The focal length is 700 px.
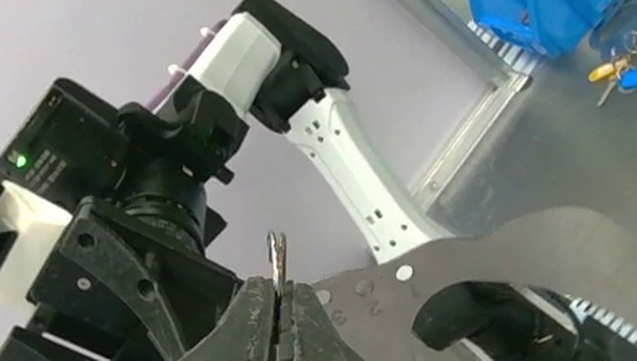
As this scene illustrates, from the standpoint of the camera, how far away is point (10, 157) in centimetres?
35.6

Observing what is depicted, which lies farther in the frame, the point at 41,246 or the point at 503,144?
the point at 503,144

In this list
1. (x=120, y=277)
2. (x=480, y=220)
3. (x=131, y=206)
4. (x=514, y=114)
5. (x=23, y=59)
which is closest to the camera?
(x=120, y=277)

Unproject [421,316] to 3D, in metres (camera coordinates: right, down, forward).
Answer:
(0.091, 0.121, 0.621)

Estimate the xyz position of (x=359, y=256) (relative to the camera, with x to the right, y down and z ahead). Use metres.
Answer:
(0.057, 0.107, 0.978)

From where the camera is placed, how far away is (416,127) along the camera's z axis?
95.0 centimetres

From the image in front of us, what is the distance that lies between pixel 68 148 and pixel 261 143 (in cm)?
51.9

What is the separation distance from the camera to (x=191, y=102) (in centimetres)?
44.3

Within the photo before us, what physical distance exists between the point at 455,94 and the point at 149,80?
1.336 ft

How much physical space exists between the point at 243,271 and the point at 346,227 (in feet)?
0.50

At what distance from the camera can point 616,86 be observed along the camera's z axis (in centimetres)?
79.1

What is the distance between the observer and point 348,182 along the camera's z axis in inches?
25.61

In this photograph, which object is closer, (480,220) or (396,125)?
(480,220)

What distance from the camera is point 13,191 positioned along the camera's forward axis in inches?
12.32

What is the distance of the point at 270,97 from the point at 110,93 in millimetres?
238

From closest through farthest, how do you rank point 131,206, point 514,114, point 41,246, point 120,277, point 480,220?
point 120,277, point 41,246, point 131,206, point 480,220, point 514,114

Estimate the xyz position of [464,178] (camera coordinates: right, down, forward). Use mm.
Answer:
(187, -1, 907)

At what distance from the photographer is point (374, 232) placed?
64.6 cm

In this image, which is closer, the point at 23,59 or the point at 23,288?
the point at 23,288

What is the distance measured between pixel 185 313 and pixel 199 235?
8.8 centimetres

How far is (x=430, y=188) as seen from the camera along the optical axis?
945mm

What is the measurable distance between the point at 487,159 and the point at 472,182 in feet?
0.11

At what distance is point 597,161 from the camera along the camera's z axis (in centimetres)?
75.4
